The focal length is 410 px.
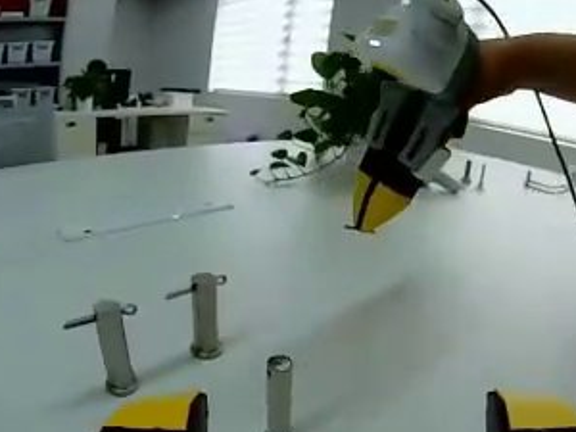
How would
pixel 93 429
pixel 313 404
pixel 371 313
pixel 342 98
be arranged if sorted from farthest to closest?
pixel 342 98, pixel 371 313, pixel 313 404, pixel 93 429

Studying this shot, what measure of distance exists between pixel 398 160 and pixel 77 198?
1.943 feet

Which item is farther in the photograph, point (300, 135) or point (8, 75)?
point (8, 75)

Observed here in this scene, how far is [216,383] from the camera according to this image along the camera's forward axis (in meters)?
0.27

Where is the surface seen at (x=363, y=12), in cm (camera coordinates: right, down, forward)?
(54.2, -156.1, 278.8)

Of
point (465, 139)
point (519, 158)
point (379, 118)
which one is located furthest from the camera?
point (465, 139)

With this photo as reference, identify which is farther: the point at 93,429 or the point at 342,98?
the point at 342,98

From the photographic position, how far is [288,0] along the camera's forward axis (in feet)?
11.31

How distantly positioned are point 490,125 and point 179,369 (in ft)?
8.11

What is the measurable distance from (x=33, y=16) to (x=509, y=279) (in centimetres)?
554.2

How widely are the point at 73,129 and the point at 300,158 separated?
2460mm

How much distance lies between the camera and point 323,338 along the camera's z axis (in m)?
0.33

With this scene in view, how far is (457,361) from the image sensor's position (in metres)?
0.30

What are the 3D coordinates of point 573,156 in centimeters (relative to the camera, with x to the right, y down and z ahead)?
(160.7, -34.9, 187.8)

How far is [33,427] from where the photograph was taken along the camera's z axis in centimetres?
19.7

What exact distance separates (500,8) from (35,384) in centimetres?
276.0

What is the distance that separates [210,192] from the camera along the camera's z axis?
2.504 feet

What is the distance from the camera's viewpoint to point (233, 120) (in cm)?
416.6

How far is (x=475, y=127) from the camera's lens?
2.34 metres

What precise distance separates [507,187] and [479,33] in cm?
164.3

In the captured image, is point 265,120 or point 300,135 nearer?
point 300,135

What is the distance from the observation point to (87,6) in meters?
4.47

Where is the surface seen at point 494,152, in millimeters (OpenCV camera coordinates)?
(1264, -398, 2251)
